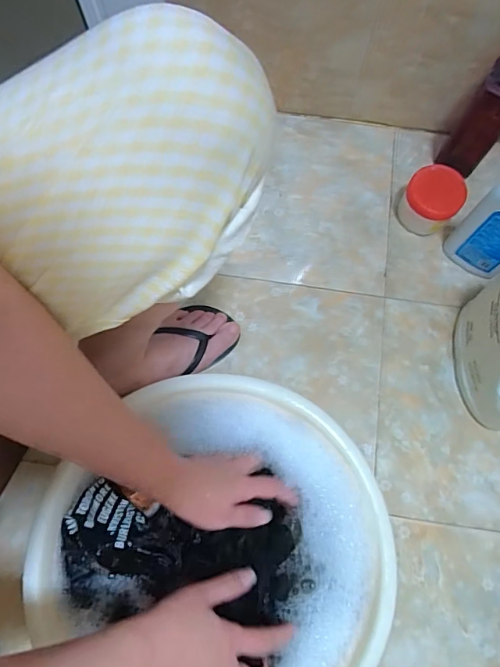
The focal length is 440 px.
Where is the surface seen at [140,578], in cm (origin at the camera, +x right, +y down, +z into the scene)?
(-11.1, 24.9, 45.0)

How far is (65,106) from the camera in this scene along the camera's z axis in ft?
0.750

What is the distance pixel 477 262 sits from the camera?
628mm

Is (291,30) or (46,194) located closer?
(46,194)

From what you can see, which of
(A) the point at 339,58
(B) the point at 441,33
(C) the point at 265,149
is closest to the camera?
(C) the point at 265,149

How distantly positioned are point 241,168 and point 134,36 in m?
0.084

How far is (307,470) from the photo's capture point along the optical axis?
0.460 meters

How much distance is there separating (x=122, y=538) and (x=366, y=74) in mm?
687

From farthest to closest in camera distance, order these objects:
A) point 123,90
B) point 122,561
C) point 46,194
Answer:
point 122,561
point 46,194
point 123,90

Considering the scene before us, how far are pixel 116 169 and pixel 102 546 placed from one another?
1.239ft

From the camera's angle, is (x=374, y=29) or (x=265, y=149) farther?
(x=374, y=29)

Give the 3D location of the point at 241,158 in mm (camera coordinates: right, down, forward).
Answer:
(-5, -101, 257)

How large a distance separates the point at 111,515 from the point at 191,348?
219 mm

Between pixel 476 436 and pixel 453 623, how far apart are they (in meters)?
0.224

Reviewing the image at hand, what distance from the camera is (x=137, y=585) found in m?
0.447

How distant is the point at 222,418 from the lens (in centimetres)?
47.8

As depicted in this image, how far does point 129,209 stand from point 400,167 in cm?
58.0

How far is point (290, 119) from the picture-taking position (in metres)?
0.731

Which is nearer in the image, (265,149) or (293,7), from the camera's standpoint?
(265,149)

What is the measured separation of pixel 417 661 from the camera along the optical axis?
1.694 feet

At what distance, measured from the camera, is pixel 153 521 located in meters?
0.450

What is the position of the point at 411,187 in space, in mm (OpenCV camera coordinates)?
(229, -206, 627)

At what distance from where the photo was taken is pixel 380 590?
428mm
